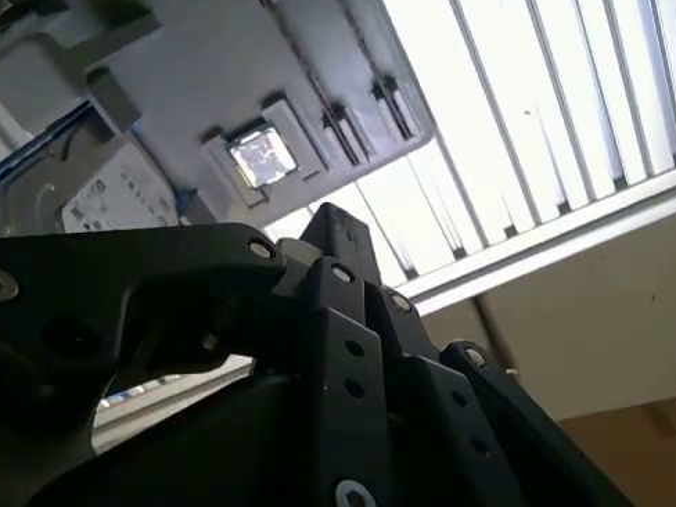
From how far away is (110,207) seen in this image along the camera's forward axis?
0.295 metres

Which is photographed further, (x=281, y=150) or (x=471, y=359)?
(x=281, y=150)

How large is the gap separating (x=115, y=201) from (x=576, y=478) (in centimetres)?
27.5

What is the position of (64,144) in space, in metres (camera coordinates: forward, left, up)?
(0.280, 0.143, 0.057)

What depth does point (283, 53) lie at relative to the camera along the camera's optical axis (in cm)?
32.7

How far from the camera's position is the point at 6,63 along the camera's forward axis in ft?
0.645

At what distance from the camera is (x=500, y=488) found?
75mm

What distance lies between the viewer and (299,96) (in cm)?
34.0

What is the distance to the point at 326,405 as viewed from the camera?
75mm

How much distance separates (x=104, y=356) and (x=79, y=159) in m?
0.250

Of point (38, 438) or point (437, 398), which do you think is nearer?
point (38, 438)

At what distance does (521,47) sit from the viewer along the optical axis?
33.6 centimetres

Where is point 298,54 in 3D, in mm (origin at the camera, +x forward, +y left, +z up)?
(327, 24, 119)

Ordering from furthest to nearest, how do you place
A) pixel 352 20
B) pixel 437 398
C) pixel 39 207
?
pixel 352 20 > pixel 39 207 > pixel 437 398

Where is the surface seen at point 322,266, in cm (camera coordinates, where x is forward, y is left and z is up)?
(11.8, 0.3, -0.3)

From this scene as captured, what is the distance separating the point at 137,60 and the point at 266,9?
0.279 feet

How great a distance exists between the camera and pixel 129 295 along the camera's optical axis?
0.082 m

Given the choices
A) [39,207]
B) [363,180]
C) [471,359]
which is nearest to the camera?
[471,359]

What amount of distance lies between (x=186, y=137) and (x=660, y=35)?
0.299 meters

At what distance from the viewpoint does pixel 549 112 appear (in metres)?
0.358

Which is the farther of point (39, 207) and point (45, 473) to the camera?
point (39, 207)

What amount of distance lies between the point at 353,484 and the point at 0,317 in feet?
0.157

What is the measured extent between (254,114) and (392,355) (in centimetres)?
26.9
